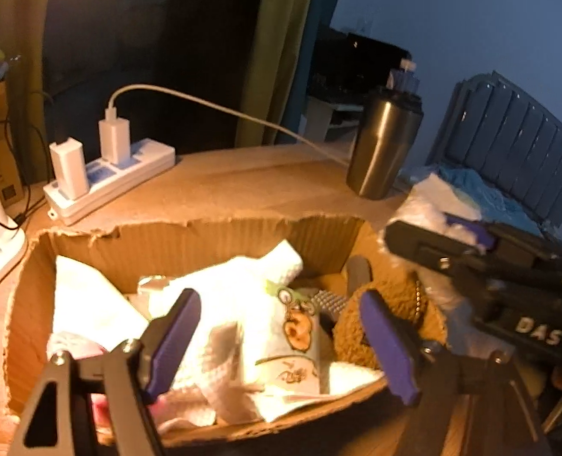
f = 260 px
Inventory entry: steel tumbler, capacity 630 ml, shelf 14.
Query: For my depth test, please say which of the white power strip seen at x=110, y=181 and the spot at x=126, y=30 is the farther object.
Result: the spot at x=126, y=30
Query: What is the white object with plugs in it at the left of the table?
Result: A power strip.
Query: In this picture, how far from the camera is the cartoon-printed tissue pack seen at x=289, y=348? Roughly is fine.
Result: 5 inches
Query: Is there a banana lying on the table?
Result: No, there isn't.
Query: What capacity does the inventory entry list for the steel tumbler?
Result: The entry lists a capacity of 630 ml.
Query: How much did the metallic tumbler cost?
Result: The photo can't tell me that.
